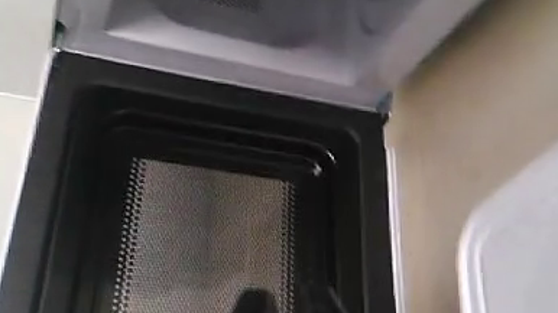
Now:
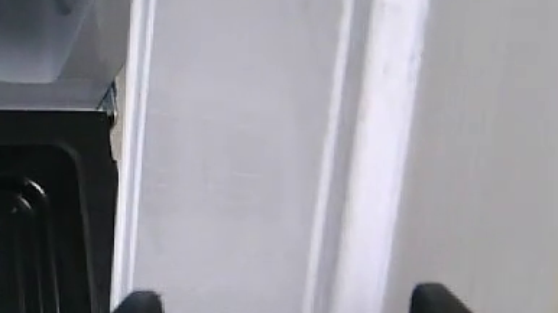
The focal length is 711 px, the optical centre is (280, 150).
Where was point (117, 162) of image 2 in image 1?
[388, 150]
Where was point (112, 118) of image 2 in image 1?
[386, 118]
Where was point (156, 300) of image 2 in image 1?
on the gripper
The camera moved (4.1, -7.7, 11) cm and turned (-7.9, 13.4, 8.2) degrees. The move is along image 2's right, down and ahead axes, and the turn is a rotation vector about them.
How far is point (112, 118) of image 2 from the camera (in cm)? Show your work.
Match in image 1: (386, 118)
Lens distortion: small
Corrected for the turn = (386, 118) rotated by (7.9, -13.4, -8.2) degrees = (207, 16)
Parallax in y = 16 − 118 = -102 px
Pixels from centre = 16 − 150 = -134 px
Depth = (focal length × move down − pixels from centre × move ahead) / parallax = (711 × (-7.7) − (-134) × 11) / (-102) = (-5474.7 − (-1474)) / (-102) = -4000.7 / (-102) = 39.2 cm
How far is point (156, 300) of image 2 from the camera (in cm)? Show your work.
Match in image 1: it moves with the camera, so can't triangulate
Estimated depth ≈ 11.3 cm
